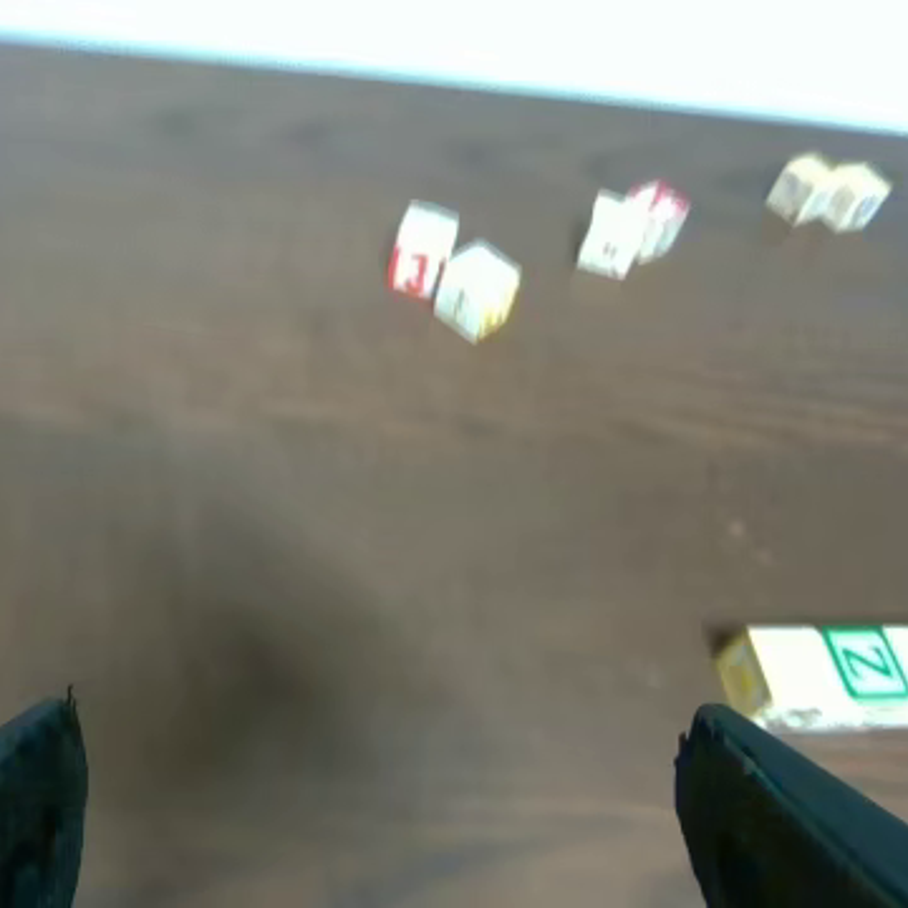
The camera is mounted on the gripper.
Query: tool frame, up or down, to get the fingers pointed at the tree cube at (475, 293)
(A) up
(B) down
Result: (B) down
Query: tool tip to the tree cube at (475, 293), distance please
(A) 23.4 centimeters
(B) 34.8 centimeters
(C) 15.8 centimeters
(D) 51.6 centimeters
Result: (B) 34.8 centimeters
